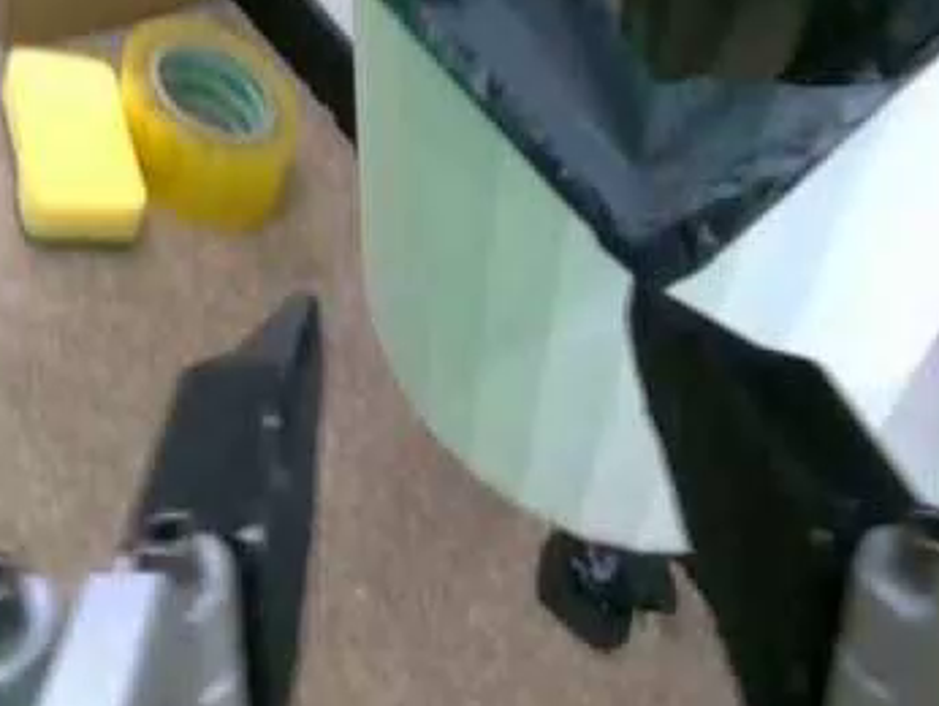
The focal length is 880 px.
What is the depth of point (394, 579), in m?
0.477
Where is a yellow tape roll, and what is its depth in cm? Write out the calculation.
Location: (210, 101)
Opposite edges: (131, 122), (297, 122)
Span in pixels = 297 - 131 = 166 px
Physical span ≈ 11.4 cm
Depth = focal length × physical span / span in pixels = 880 × 11.4 / 166 = 60.4 cm
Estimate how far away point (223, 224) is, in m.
0.581
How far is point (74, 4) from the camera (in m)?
0.615
